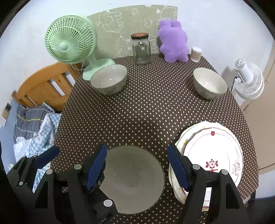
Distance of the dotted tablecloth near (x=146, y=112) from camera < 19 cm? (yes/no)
No.
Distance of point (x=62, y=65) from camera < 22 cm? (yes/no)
No.
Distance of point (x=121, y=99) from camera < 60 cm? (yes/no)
Yes.
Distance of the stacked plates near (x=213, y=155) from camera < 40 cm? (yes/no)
Yes.
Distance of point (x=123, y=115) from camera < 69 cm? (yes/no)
Yes.
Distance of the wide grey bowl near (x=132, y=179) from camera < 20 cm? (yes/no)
Yes.
